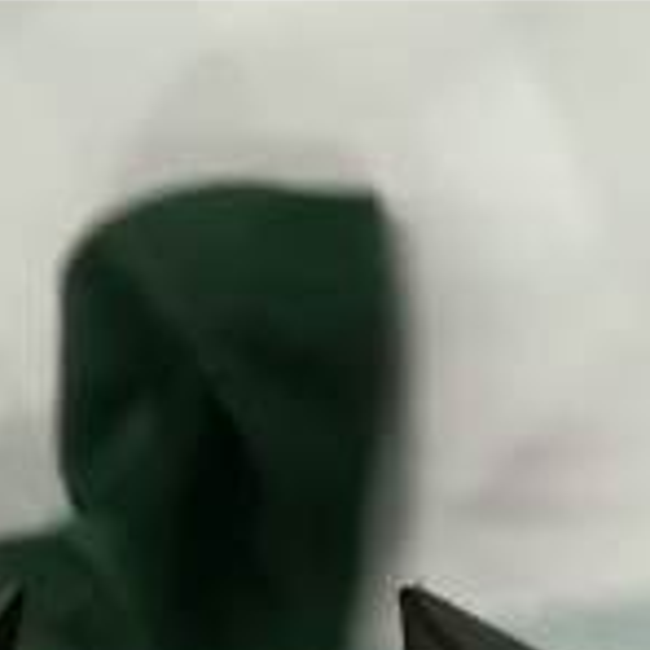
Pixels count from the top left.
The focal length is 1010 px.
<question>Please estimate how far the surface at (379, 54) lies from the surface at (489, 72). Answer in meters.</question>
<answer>Somewhere around 0.018 meters.</answer>
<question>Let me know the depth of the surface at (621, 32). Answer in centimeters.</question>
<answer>Somewhere near 15.0 centimeters.</answer>
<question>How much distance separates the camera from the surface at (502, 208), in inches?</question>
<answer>Roughly 6.4 inches.</answer>
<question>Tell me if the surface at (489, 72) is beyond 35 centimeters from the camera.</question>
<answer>no</answer>
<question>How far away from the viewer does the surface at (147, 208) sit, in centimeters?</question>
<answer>Roughly 19.1 centimeters from the viewpoint.</answer>
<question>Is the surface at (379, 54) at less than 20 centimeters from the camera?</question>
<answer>yes</answer>
